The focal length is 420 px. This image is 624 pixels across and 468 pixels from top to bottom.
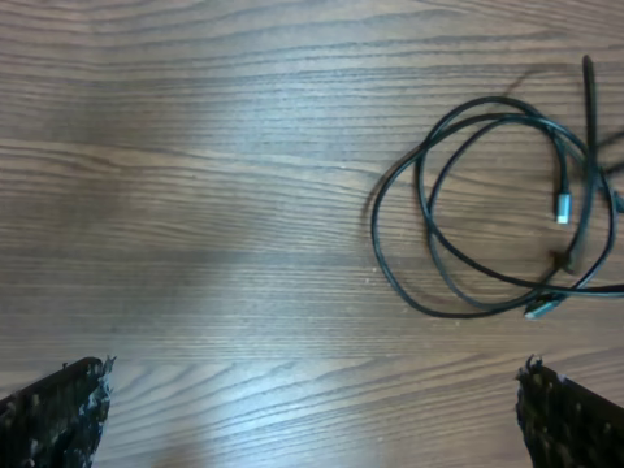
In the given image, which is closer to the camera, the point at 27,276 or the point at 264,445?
the point at 27,276

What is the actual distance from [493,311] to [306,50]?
273mm

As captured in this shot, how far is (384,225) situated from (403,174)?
0.043m

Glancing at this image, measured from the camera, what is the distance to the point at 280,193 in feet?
1.033

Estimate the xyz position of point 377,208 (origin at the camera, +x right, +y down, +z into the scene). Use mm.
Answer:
(50, -19, 323)

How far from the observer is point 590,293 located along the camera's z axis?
0.393 m

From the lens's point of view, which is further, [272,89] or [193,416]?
[193,416]

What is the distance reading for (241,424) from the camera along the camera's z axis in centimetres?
34.9

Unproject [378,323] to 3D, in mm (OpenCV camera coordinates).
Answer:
(57, 75, 356)

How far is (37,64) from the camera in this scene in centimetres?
26.5

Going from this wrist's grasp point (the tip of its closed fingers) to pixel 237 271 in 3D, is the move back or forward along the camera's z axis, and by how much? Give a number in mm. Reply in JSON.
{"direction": "forward", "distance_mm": 225}

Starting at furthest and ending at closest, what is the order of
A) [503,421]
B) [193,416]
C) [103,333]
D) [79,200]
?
[503,421] → [193,416] → [103,333] → [79,200]

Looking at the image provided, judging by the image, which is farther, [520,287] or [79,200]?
[520,287]

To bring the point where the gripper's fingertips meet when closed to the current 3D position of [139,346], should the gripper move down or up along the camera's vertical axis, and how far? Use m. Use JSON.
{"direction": "down", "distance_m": 0.050}

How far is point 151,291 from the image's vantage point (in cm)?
31.0

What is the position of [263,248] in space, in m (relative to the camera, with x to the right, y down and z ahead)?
(-0.037, 0.011, 0.321)

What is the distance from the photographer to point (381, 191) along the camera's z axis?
12.71 inches

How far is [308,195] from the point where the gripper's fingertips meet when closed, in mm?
233

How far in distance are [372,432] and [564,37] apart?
374 millimetres

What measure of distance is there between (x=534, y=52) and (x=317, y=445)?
37.7cm

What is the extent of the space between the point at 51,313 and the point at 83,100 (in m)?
0.149

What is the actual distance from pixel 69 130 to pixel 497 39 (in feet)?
1.047

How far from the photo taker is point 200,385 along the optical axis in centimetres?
33.4

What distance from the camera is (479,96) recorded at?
1.093 ft

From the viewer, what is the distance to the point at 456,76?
0.326 metres

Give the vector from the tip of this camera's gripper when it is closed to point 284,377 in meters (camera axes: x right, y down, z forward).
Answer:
(-0.023, 0.084, 0.253)

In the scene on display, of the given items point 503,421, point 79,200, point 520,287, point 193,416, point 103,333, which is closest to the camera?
point 79,200
